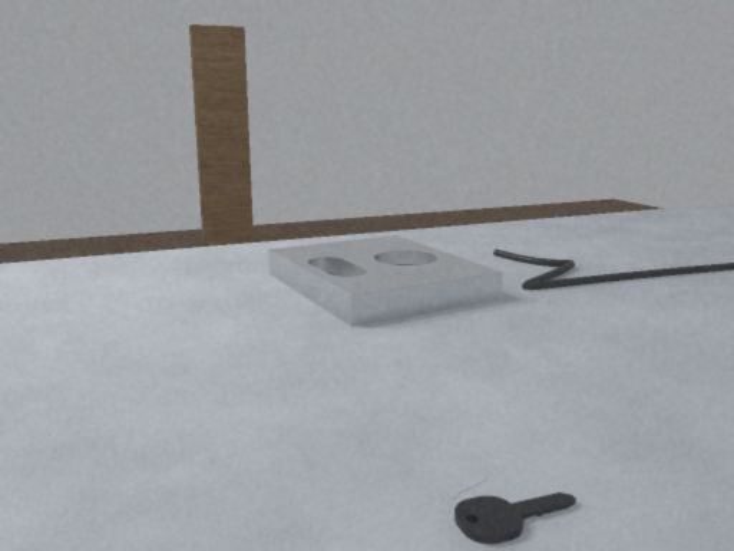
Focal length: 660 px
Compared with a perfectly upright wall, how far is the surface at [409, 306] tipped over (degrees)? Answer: 0
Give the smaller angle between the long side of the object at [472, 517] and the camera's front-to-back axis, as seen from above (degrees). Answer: 70
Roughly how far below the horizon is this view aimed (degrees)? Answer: 15
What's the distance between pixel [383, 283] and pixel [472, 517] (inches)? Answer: 8.2
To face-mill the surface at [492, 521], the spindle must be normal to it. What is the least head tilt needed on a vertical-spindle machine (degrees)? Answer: 0
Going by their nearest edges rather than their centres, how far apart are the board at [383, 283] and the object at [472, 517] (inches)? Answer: 7.0
